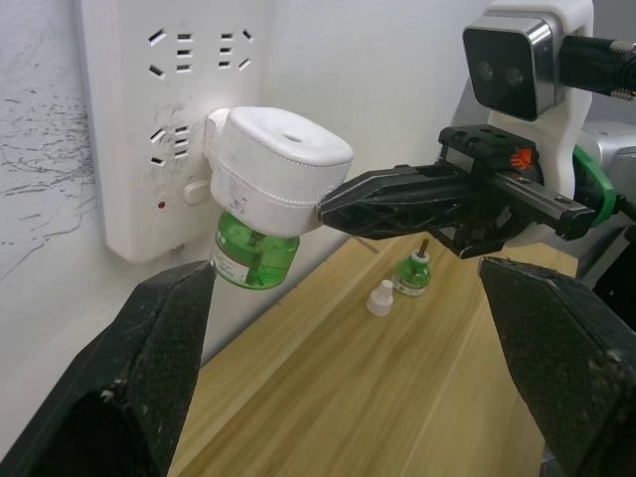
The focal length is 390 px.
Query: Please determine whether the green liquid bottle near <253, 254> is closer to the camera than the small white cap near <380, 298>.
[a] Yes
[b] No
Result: a
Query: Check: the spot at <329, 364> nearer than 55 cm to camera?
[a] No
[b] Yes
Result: b
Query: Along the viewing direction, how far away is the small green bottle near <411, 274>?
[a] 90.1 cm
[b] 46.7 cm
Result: b
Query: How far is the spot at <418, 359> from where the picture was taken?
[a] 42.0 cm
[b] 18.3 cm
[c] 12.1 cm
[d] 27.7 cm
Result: a
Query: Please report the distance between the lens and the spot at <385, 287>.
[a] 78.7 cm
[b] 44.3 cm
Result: b
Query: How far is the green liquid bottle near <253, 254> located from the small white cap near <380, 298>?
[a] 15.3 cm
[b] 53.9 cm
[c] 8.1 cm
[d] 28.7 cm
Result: d
